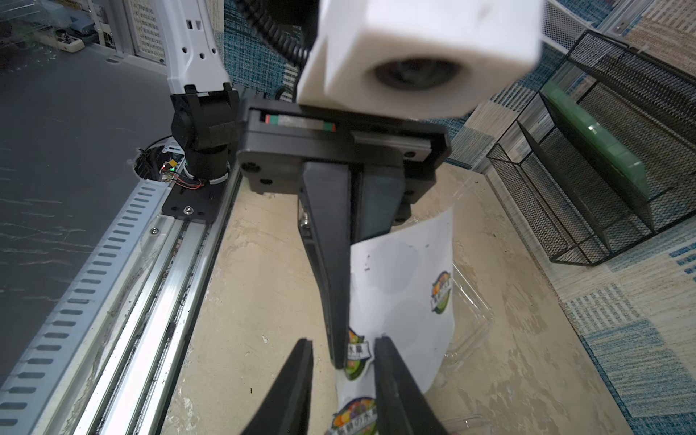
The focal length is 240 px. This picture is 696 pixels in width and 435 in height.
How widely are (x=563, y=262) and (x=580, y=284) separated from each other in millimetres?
101

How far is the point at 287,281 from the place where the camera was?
14.44 inches

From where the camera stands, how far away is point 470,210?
0.66 m

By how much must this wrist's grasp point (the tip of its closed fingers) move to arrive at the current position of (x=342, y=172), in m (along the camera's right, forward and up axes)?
(-0.001, 0.014, 0.069)

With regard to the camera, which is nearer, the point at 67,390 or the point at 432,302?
the point at 432,302

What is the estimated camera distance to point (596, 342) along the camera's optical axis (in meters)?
0.51

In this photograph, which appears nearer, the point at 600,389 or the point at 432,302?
the point at 432,302

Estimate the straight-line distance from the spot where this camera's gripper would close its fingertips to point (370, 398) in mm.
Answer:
23

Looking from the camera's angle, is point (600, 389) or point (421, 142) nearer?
point (421, 142)

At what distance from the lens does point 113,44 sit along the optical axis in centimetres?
54.8

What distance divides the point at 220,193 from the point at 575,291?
0.78m

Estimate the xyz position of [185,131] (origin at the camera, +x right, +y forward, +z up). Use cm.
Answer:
(-21.5, 33.1, 10.6)

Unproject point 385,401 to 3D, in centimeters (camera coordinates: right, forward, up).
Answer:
(1.3, 7.8, -5.5)

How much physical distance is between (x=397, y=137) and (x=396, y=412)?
10.7 centimetres

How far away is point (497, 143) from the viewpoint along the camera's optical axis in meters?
0.67

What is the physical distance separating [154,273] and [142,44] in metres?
0.54

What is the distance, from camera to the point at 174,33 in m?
0.28

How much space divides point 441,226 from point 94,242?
16.23 inches

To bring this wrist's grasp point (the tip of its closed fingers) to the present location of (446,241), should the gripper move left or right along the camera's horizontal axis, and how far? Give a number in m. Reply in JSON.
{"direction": "right", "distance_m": 0.046}

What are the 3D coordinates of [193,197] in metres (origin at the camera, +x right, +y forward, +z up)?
(-0.241, 0.389, 0.027)

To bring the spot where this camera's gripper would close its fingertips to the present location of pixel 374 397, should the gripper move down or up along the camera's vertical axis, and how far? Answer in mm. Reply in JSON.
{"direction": "down", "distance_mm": 19}

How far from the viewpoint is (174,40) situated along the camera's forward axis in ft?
0.94

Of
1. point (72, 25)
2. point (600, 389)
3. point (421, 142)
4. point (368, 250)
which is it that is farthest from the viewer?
point (72, 25)

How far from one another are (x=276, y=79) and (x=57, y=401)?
0.65 metres

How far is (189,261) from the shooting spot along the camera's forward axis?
338 millimetres

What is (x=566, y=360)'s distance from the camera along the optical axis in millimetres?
462

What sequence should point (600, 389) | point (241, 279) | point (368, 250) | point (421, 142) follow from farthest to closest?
point (600, 389), point (241, 279), point (421, 142), point (368, 250)
